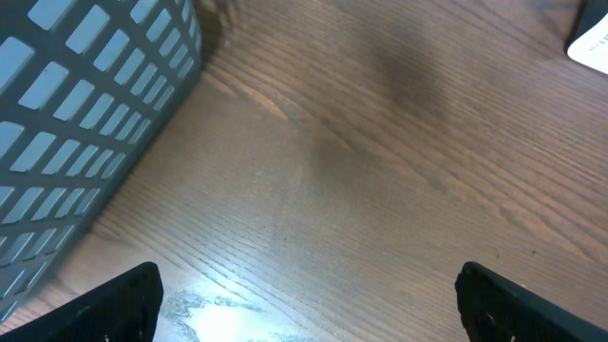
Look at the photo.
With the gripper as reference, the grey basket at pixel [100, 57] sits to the left.
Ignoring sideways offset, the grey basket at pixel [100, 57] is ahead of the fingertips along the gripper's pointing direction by 11.7 centimeters.
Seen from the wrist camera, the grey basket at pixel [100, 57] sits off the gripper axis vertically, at 5.4 centimeters up.
